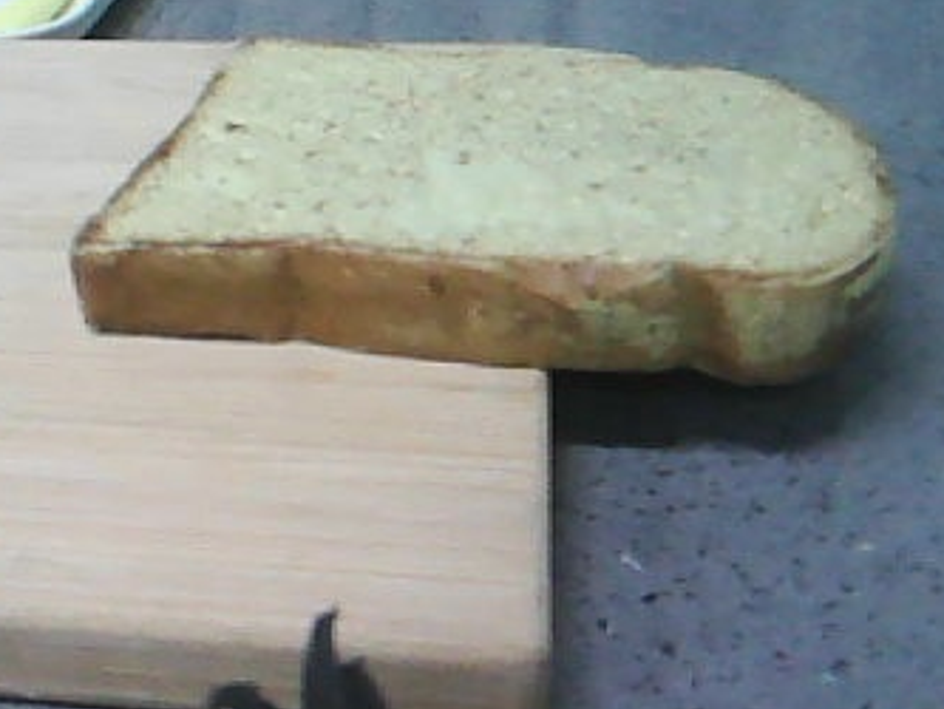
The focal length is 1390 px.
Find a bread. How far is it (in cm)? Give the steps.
Pixel: (508, 208)
Edge pixels: (132, 173), (892, 238)
Size in pixels = sqrt((892 - 132)^2 + (238 - 173)^2) = 763 px
Actual size ≈ 13.9 cm
Depth = focal length * actual size / size in pixels = 1390 * 13.9 / 763 = 25.3 cm
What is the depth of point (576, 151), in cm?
27.5
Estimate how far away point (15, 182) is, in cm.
31.7
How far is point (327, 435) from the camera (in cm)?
22.7
